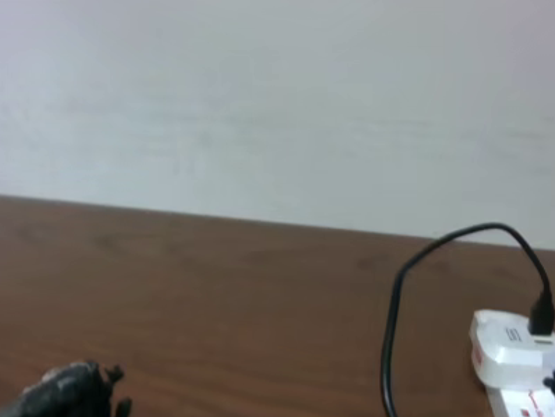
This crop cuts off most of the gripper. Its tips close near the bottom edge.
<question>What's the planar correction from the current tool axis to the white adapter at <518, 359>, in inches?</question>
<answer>5.6 in to the right and 5.9 in down</answer>
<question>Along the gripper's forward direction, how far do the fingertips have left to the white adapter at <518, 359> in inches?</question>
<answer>7.6 in</answer>
